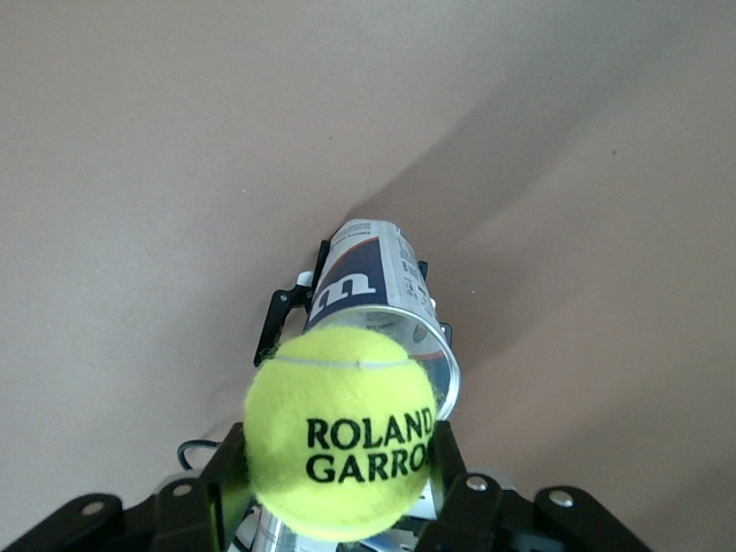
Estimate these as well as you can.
lens-to-spot at (x=297, y=393) distance ... 131 millimeters
closer to camera (the spot at (x=360, y=271) vs the spot at (x=320, y=200)) ... the spot at (x=360, y=271)
closer: the spot at (x=457, y=217) or the spot at (x=685, y=465) ... the spot at (x=457, y=217)
sensor-to-spot at (x=454, y=192) distance ... 378 millimeters
